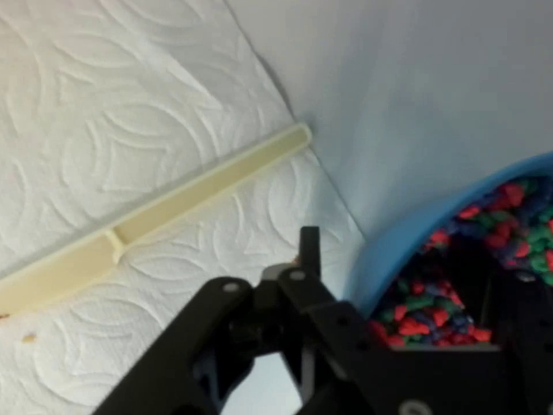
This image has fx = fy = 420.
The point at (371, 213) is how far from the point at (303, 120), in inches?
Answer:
2.0in.
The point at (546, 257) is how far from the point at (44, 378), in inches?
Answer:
8.4in.
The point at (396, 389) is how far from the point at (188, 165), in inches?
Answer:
4.5in.
